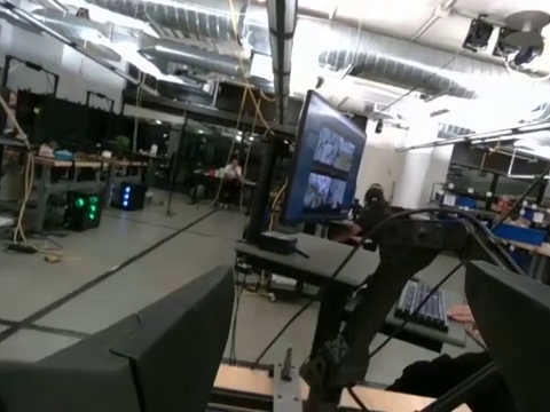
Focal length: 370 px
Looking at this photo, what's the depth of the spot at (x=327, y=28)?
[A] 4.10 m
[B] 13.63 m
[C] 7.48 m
[A]
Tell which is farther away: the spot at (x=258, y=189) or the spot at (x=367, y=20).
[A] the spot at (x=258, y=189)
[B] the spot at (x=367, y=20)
[B]
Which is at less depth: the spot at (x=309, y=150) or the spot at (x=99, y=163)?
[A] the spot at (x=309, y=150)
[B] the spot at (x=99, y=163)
[A]
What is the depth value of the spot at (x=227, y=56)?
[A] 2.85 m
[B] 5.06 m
[B]
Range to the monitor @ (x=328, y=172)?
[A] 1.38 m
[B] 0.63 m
[A]
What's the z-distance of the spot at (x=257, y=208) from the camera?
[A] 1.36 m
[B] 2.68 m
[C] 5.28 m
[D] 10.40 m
[A]
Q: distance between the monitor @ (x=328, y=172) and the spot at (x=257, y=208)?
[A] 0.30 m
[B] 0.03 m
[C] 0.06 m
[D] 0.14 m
[A]
